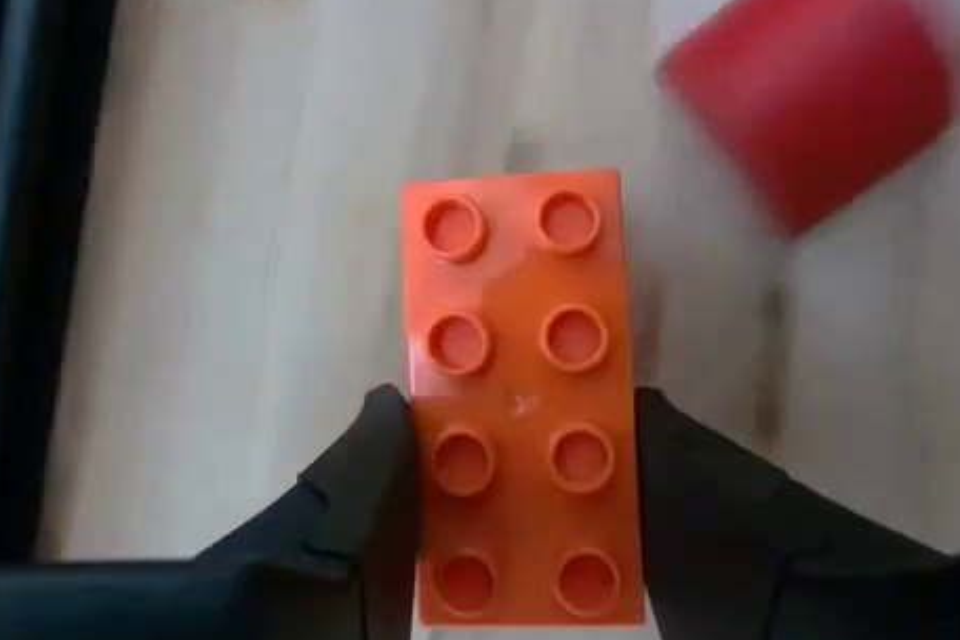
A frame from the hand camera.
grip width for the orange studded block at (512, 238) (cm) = 3.0
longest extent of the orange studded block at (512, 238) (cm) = 6.2
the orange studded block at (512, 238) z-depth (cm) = 9.7
